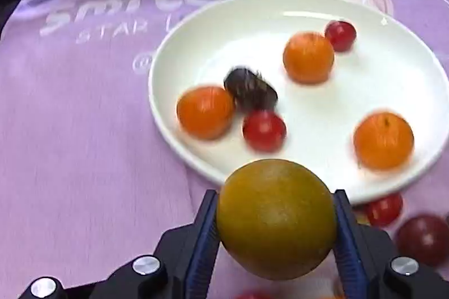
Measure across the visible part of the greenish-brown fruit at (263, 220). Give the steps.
Actual size ≈ 3.6 cm
Opposite edges: (216, 220), (335, 220)
Size in pixels = 335 − 216 = 119 px
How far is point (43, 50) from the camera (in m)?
0.34
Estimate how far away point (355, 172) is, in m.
0.25
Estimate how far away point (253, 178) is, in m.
0.10
